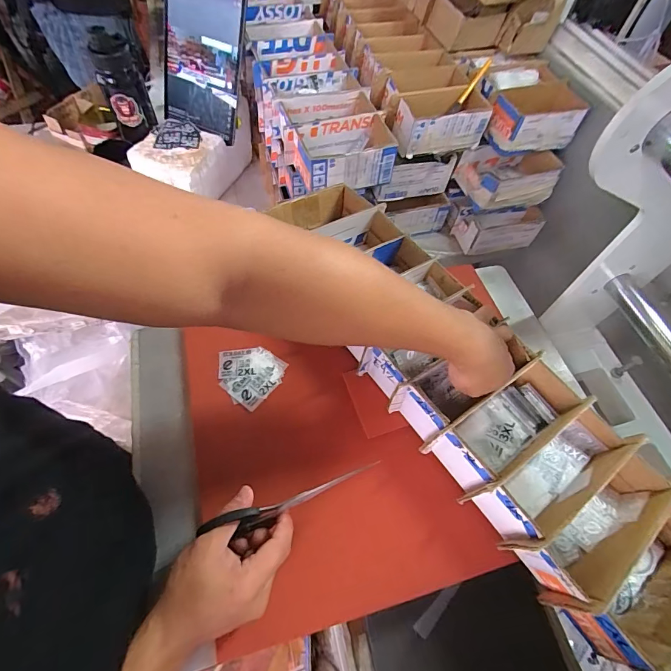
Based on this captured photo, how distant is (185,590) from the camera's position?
319 millimetres

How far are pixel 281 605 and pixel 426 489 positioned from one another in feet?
0.627

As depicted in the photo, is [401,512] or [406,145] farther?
[406,145]

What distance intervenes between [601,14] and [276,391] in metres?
0.993

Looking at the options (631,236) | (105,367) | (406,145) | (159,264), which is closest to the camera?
(159,264)

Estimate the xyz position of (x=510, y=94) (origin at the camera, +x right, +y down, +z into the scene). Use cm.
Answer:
(32.4, -44.5, 70.3)

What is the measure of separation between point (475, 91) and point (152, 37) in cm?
124.4

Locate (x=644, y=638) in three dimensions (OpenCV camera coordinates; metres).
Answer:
(0.274, 0.269, 0.338)

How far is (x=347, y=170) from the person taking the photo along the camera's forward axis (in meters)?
0.618

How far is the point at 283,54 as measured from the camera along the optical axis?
0.745 m

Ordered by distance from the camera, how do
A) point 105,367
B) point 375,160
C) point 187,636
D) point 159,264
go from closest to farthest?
point 159,264 < point 187,636 < point 375,160 < point 105,367

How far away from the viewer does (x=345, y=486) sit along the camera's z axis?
17.23 inches

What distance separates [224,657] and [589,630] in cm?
33.9

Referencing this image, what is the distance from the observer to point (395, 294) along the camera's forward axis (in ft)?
0.965

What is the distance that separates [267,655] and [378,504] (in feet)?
2.920

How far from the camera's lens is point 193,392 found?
492mm

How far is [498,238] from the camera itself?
2.567ft

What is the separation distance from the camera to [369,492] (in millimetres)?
436

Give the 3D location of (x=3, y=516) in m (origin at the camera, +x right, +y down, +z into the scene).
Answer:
(-0.200, 0.109, 0.230)

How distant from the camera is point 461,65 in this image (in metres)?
0.759

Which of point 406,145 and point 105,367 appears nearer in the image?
point 406,145

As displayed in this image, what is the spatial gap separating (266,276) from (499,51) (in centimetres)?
84.9

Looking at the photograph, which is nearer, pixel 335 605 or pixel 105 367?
pixel 335 605
